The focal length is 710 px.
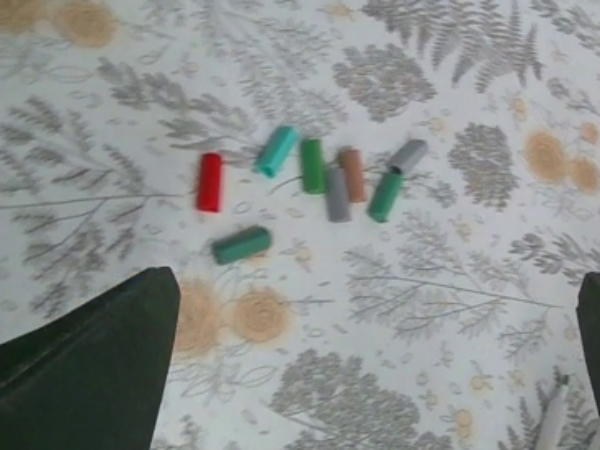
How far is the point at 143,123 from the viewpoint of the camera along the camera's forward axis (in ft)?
1.235

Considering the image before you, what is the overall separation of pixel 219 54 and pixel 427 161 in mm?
146

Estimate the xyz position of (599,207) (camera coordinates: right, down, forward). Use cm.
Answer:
(22.7, -1.3, 50.9)

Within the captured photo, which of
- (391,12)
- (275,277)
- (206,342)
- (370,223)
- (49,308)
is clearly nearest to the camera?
(49,308)

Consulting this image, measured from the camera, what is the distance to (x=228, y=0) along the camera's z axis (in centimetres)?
41.4

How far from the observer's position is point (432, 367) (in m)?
0.415

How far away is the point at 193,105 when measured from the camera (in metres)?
0.390

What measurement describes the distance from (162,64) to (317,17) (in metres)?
0.107

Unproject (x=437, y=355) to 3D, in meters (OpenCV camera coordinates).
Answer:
(0.083, 0.079, 0.419)

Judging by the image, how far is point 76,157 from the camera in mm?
359

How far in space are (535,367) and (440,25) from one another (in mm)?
242

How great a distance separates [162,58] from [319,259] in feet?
0.456

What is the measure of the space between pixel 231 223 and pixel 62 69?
113 mm

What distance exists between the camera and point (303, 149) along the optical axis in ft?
1.338

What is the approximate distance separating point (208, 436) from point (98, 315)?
0.250 m

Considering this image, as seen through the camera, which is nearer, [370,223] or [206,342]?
[206,342]

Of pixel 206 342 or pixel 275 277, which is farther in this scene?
pixel 275 277

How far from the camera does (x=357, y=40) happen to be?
17.57 inches

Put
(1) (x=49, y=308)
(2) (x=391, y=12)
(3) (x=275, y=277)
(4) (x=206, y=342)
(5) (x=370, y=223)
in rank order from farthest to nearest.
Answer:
1. (2) (x=391, y=12)
2. (5) (x=370, y=223)
3. (3) (x=275, y=277)
4. (4) (x=206, y=342)
5. (1) (x=49, y=308)

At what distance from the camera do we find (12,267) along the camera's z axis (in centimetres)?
33.6

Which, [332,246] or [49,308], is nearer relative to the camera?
[49,308]

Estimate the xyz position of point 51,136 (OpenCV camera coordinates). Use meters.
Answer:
(-0.119, -0.043, 0.356)

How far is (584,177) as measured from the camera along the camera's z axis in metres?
0.509
